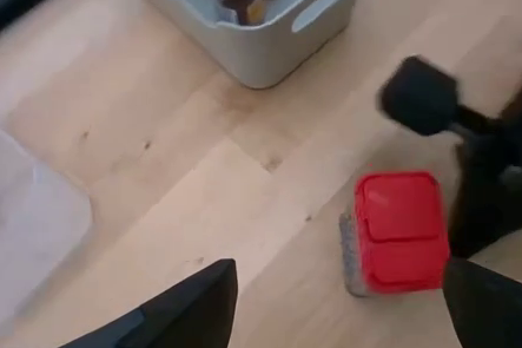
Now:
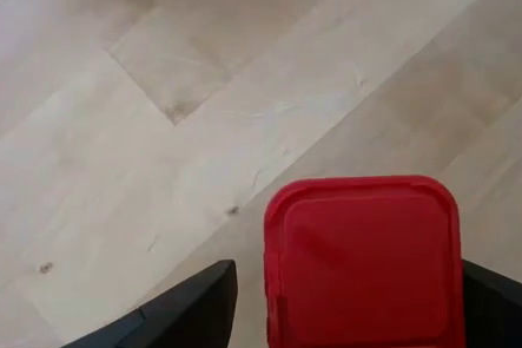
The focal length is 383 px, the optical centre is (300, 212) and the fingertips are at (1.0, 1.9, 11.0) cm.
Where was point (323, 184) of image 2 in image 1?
[382, 172]
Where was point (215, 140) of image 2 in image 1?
[294, 179]
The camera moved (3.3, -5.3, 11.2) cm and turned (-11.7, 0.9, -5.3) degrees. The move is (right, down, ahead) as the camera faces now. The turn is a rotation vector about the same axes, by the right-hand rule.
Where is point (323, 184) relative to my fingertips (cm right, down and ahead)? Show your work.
In image 1: (382, 172)
Lens distortion: small
With the camera's turn undone = (382, 172) rotated by (11.7, -0.9, 5.3) degrees = (386, 98)
Disparity in y = 98 - 184 = -86 px
Pixels from centre = 98 - 212 = -114 px
Depth = (focal length · move down - pixels from centre · move ahead) / disparity = (383 · (-5.3) - (-114) · 11.2) / (-86) = (-2029.9 - (-1276.8)) / (-86) = -753.1 / (-86) = 8.8 cm
Right of the camera = (x - centre x) · depth / focal length = (323 - 300) · 8.8 / 383 = 0.5 cm
Down from the camera = (y - centre y) · depth / focal length = (184 - 212) · 8.8 / 383 = -0.6 cm
From the fingertips = (right, down, depth) - fingertips = (0.5, -0.6, 8.8) - (1.0, 1.9, 11.0) = (-0.5, -2.5, -2.2) cm
Between the fingers? no
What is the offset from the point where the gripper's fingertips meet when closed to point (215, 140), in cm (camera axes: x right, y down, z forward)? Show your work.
In image 1: (294, 179)
Lens distortion: small
With the camera's turn undone = (294, 179) rotated by (11.7, -0.9, 5.3) degrees = (295, 97)
Disparity in x = 295 - 215 = 80 px
Pixels from centre = 295 - 300 = -5 px
Depth = (focal length · move right - pixels from centre · move ahead) / disparity = (383 · 3.3 - (-5) · 11.2) / 80 = (1263.9 - (-56)) / 80 = 1319.9 / 80 = 16.5 cm
Right of the camera = (x - centre x) · depth / focal length = (215 - 300) · 16.5 / 383 = -3.7 cm
Down from the camera = (y - centre y) · depth / focal length = (140 - 212) · 16.5 / 383 = -3.1 cm
From the fingertips = (right, down, depth) - fingertips = (-3.7, -3.1, 16.5) - (1.0, 1.9, 11.0) = (-4.7, -5.0, 5.5) cm
Between the fingers? no
